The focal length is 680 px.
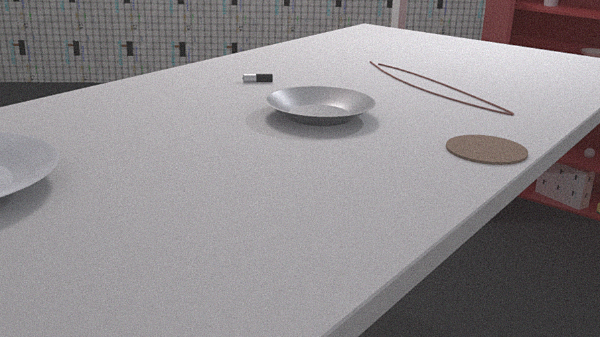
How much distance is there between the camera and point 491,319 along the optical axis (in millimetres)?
1956

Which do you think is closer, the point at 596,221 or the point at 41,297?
the point at 41,297

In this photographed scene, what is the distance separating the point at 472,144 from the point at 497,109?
0.655 feet

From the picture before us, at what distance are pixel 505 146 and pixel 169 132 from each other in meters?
0.441

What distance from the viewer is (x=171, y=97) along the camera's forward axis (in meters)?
1.069

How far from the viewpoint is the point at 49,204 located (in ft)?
2.264

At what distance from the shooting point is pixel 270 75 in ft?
3.821

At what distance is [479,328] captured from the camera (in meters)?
1.911

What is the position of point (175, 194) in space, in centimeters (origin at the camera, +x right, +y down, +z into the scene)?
(-13.3, 2.7, 72.4)

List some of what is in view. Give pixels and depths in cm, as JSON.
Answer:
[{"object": "battery", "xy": [257, 77], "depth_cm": 116.1}, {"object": "coaster", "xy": [487, 150], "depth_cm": 87.1}, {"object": "plate", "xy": [319, 104], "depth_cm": 104.1}]

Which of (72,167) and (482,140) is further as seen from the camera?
(482,140)

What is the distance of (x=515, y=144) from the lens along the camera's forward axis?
89.6cm

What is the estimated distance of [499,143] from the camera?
89.7 cm

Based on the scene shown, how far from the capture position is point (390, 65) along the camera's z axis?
4.323 feet

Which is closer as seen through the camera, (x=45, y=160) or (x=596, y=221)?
(x=45, y=160)

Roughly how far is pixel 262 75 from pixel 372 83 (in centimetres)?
19.2

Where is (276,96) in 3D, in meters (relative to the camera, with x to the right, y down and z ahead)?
(-0.035, -0.108, 1.020)

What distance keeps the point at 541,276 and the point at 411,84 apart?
1.271 m
